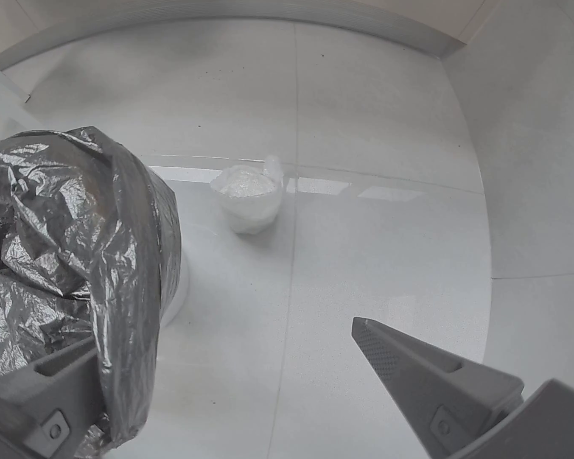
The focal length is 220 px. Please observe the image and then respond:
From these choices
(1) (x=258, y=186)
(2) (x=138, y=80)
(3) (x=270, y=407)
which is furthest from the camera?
(2) (x=138, y=80)

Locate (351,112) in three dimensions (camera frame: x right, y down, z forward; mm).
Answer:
(140, -237, 420)

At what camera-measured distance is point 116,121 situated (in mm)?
340

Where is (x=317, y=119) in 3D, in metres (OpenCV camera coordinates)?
(0.066, -0.211, 0.404)

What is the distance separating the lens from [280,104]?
39.8 centimetres

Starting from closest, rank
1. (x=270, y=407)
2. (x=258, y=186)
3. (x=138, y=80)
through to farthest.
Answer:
(x=258, y=186), (x=270, y=407), (x=138, y=80)

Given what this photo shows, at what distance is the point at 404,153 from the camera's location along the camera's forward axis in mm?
423

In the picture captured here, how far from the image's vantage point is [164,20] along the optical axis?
15.86 inches

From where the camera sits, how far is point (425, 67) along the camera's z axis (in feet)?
1.63

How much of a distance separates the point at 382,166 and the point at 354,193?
0.292 feet

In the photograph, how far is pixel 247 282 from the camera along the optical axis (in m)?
0.34

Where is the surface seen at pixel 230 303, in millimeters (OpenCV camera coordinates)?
(-85, 117, 328)

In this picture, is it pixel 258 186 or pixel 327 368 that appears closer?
pixel 258 186

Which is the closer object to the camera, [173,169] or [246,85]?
[173,169]

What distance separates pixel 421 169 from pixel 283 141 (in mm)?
293

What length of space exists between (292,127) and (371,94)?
0.22m

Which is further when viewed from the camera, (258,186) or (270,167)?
(270,167)

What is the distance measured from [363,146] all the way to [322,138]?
84 mm

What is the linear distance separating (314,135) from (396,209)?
0.667ft

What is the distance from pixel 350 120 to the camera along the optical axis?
1.363 feet

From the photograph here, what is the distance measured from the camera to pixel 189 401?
289 mm

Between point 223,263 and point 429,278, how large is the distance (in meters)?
0.38

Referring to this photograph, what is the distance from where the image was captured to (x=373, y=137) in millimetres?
417
